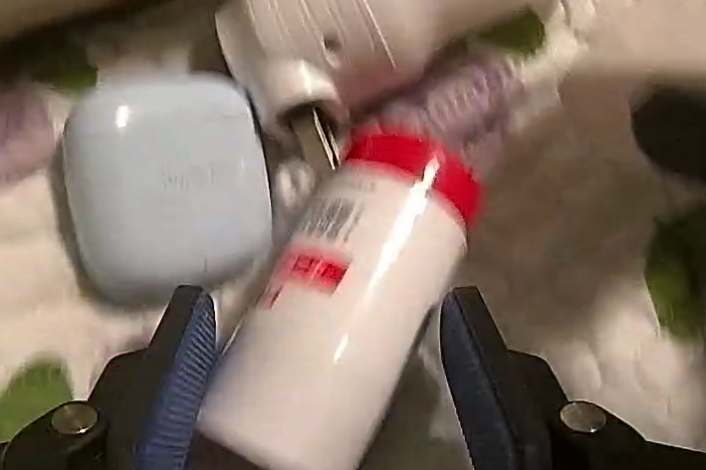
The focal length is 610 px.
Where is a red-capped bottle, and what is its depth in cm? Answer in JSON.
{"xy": [350, 292], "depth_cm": 10.6}
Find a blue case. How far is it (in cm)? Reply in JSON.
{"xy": [165, 186], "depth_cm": 11.7}
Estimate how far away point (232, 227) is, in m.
0.121
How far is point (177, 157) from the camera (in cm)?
11.9
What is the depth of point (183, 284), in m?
0.117
